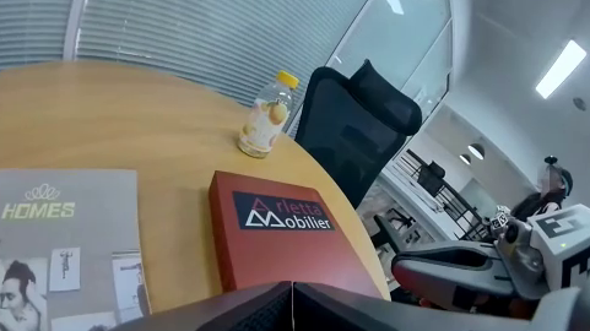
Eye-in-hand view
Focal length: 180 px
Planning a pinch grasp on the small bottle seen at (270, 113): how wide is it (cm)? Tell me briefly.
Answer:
Roughly 6.3 centimetres.
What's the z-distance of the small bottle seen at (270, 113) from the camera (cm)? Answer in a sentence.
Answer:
Its depth is about 30.3 centimetres.
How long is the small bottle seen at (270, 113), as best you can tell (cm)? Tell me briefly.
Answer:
Maybe 16.4 centimetres.
